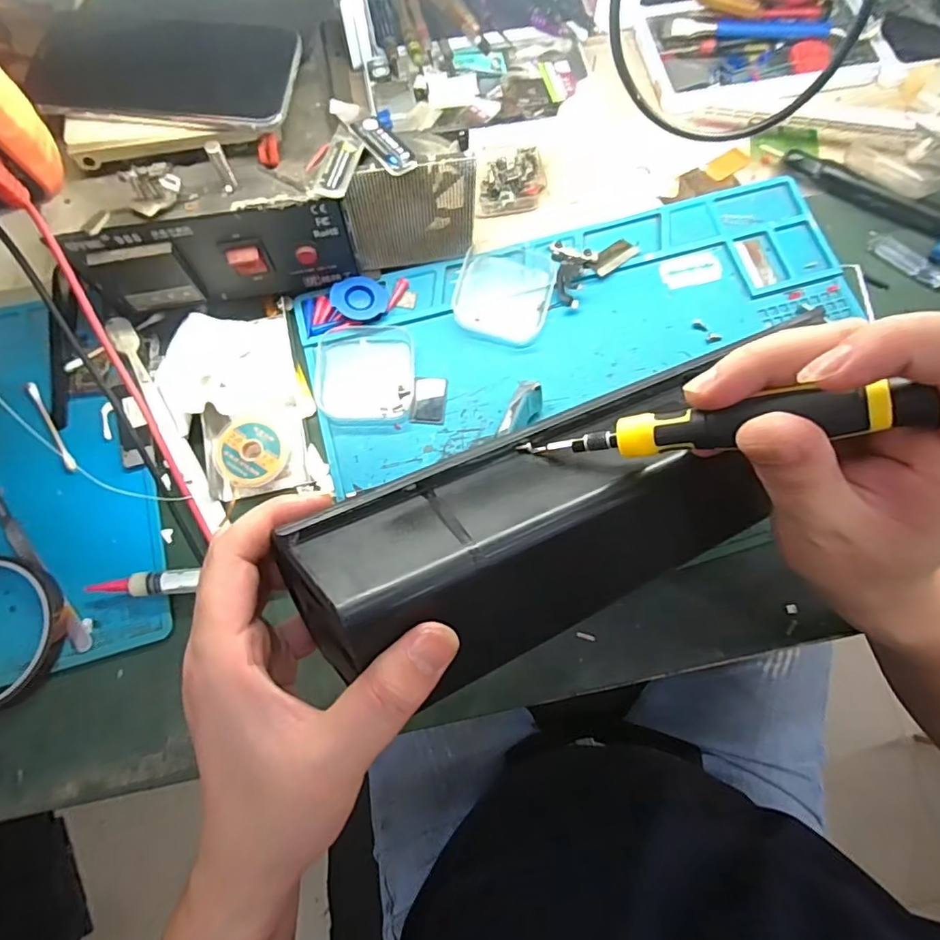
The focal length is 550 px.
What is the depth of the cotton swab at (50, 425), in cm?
35.2
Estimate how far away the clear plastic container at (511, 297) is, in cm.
37.4
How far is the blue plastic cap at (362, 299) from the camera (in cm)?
37.2
